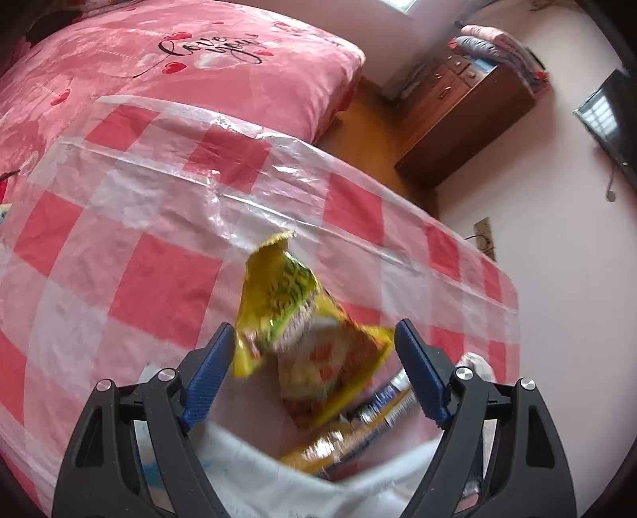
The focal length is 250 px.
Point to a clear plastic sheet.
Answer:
(167, 187)

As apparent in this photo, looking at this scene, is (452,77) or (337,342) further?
(452,77)

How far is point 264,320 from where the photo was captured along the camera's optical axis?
0.107 m

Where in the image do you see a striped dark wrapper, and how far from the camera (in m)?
[378,411], 0.124 m

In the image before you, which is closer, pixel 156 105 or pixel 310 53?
pixel 156 105

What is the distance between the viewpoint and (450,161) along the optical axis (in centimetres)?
119.4

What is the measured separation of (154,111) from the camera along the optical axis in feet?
0.514

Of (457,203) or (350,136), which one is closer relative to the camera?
(457,203)

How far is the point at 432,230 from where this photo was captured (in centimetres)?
23.9

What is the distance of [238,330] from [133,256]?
3.19 inches

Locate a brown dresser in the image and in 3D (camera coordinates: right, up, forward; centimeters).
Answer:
(466, 116), at (79.2, 75.2, 92.7)

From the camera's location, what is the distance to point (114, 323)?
9.8 centimetres

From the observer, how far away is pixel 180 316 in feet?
0.386

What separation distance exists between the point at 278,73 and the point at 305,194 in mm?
428

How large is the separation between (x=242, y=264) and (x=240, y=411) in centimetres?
8.6

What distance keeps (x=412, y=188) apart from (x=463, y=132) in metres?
0.470

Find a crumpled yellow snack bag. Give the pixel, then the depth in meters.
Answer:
(307, 331), 0.105 meters

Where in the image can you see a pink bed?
(179, 68)

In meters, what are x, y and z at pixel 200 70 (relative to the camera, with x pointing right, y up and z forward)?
(-0.221, 0.368, 0.328)

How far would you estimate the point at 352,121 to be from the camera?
138.6 centimetres

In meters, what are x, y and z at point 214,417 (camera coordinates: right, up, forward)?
(-0.054, -0.084, 0.103)

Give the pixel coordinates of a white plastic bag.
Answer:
(287, 474)

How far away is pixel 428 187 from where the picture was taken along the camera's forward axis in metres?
1.403
